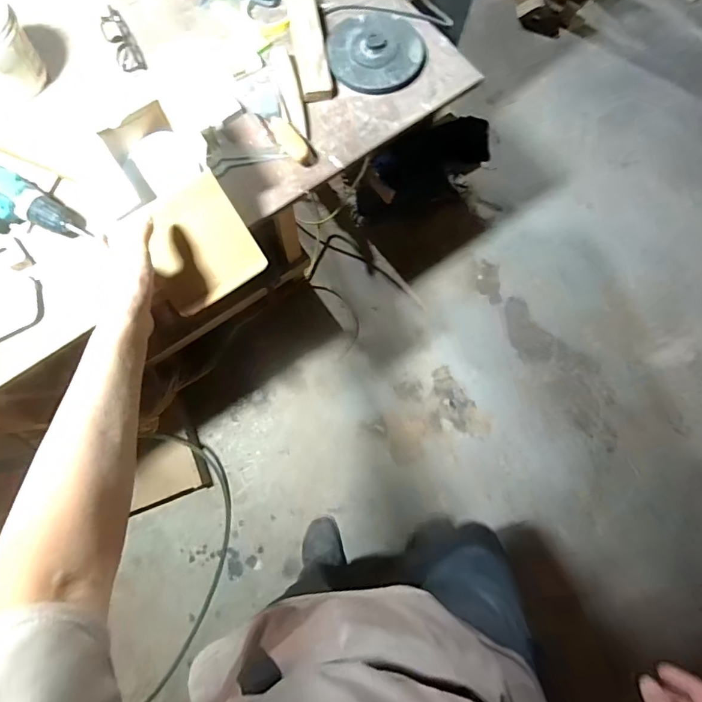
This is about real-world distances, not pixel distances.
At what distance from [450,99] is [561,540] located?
1.234 m

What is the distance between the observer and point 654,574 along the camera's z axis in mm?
1424

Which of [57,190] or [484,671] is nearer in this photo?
[484,671]

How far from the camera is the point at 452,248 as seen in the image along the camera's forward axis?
1.612m

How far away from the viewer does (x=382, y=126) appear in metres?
0.709

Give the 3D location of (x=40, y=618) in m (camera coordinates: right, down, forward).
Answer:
(-0.191, 0.162, 0.292)

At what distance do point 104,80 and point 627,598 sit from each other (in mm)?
1717

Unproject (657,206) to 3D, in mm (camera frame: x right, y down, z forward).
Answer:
(1027, -499, 1660)

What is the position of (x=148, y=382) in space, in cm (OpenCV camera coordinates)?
(-55.3, 8.2, 125.3)

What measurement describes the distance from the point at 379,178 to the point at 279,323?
0.530m

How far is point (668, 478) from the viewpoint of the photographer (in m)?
1.547

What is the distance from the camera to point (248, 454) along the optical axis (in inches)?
56.68

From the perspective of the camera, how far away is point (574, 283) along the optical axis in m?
1.640

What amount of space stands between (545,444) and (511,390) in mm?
177

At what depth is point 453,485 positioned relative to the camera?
146.1cm

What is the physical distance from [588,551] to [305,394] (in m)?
0.889

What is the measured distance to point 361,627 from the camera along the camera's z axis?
495 mm

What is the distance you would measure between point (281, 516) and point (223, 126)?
1.097m

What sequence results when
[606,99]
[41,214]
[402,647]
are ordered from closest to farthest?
[402,647] → [41,214] → [606,99]

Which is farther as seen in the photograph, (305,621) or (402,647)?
(305,621)

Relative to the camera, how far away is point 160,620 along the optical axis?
4.370ft

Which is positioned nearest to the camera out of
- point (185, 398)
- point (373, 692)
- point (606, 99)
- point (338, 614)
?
point (373, 692)

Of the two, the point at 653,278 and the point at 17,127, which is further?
the point at 653,278
